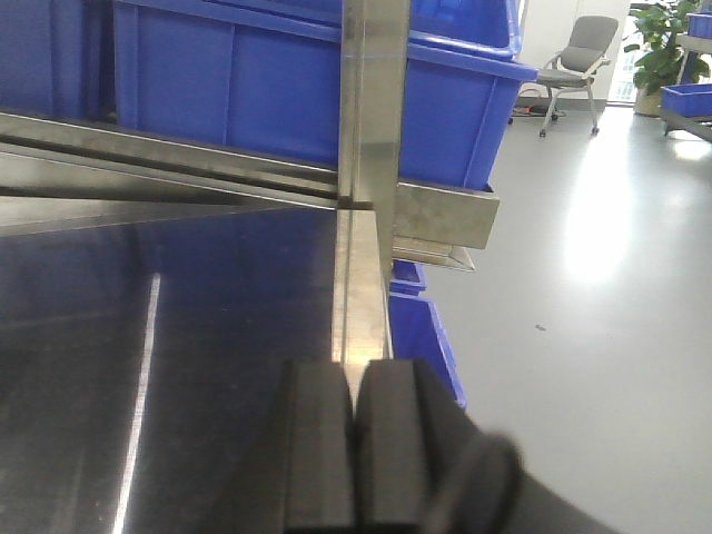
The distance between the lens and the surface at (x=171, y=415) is 302 millimetres.
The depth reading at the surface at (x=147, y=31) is 579 millimetres.
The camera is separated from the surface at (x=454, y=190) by 624 millimetres.
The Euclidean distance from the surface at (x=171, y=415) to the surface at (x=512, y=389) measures 1370 millimetres.
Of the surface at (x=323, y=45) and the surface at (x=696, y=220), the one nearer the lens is the surface at (x=323, y=45).
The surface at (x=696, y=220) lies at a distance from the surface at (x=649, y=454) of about 1891 millimetres.
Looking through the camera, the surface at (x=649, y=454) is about 1329 millimetres away.
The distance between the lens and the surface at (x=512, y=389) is 1526 millimetres.
